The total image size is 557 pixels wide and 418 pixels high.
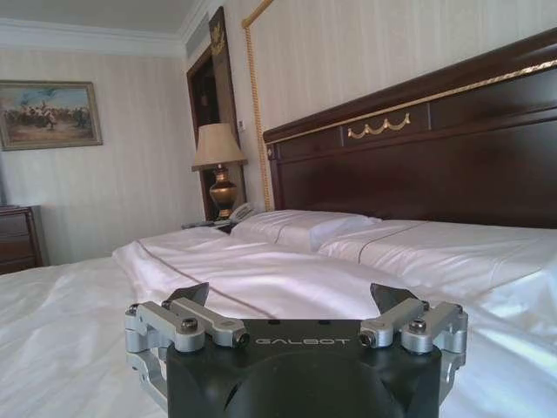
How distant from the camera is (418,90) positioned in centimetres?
121.5

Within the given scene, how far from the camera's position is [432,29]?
119.0 cm

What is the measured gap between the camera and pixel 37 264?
269.8cm

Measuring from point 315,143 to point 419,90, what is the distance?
669 mm

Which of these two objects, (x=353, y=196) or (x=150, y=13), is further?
(x=150, y=13)

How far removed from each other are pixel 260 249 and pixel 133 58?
10.864 feet

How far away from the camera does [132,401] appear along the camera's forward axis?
48.6cm

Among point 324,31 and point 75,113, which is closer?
point 324,31

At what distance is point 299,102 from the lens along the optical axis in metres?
1.94

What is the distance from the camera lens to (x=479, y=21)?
105.6cm

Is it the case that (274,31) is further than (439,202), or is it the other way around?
(274,31)

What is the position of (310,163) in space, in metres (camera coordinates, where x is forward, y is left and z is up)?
(1.885, -0.196, 0.268)

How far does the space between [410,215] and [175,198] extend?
2793 mm

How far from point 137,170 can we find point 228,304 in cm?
320.3

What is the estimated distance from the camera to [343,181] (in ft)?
5.48

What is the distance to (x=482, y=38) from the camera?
1.05 metres

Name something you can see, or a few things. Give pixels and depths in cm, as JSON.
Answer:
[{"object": "tall dark headboard", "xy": [418, 157], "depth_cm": 127.9}]

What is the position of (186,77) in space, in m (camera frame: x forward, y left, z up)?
(3.624, 0.939, 1.438)
